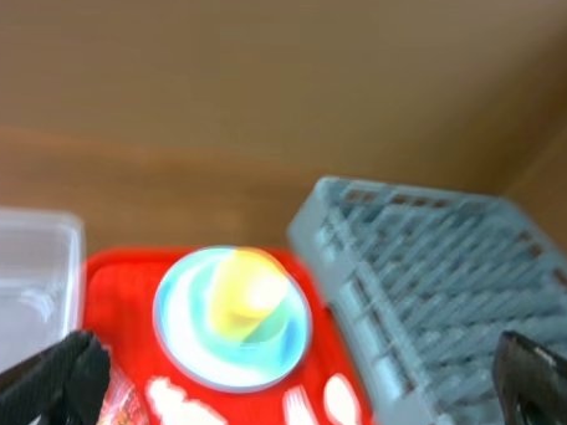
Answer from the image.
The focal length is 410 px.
the spot at (5, 300) range from camera = 0.409 m
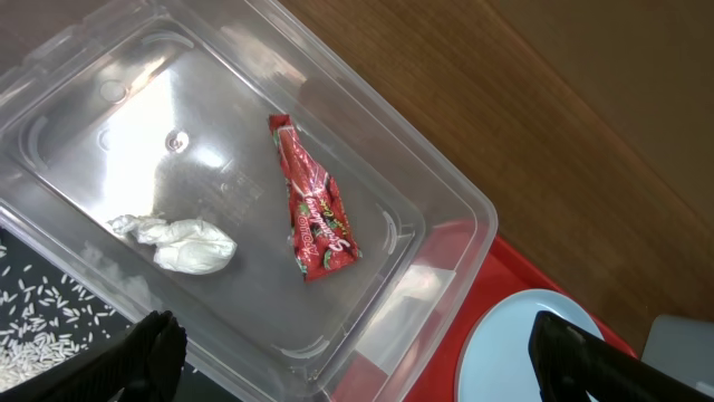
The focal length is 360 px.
the spot at (309, 364) range from camera = 0.289 m
